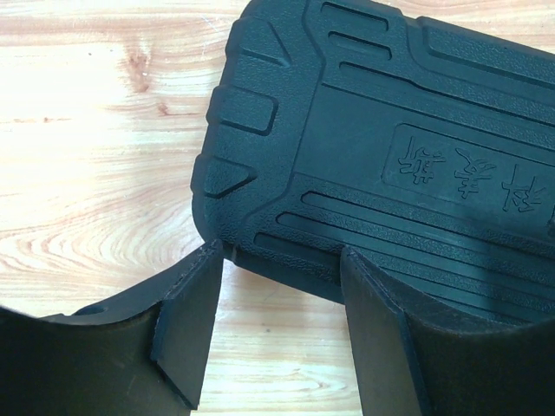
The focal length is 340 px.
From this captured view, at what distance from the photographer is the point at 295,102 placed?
152 millimetres

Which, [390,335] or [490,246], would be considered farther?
[490,246]

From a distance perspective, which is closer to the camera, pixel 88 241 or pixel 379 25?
pixel 379 25

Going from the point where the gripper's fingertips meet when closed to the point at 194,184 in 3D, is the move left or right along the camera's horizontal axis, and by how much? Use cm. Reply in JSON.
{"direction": "left", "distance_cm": 4.1}

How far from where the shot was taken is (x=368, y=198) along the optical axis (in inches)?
5.93

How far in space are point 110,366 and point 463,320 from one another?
0.069 metres

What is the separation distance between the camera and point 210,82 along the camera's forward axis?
0.217 m

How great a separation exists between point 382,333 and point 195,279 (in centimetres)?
5.6

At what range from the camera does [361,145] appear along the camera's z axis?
0.151 meters

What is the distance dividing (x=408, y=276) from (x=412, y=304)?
0.233ft

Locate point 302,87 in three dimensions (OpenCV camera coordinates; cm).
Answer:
(0.9, -5.5, 15.2)

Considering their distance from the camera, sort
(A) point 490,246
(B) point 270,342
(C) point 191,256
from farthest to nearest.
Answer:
(B) point 270,342 > (A) point 490,246 > (C) point 191,256

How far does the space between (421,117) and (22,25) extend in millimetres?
252

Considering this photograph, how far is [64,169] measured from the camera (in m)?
0.216

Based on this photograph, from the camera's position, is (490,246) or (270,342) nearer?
(490,246)

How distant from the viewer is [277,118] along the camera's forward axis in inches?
5.99

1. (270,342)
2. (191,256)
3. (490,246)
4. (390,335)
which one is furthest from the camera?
(270,342)

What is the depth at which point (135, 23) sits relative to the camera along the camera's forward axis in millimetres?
218

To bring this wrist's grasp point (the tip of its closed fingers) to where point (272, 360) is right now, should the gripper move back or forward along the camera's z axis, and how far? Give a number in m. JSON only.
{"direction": "forward", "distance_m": 0.066}

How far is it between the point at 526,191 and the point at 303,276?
0.352 ft

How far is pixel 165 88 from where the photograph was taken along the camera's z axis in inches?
8.56

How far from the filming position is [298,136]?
15.2cm

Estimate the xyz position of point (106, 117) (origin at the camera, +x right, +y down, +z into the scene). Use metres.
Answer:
(-0.114, -0.061, 0.217)

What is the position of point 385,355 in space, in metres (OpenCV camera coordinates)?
(0.026, 0.036, 0.084)

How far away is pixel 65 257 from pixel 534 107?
0.273 metres

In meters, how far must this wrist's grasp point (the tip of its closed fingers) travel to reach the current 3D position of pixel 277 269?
0.009

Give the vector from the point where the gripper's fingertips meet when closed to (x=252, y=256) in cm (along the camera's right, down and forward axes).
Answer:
(-1.3, 0.2, 0.3)
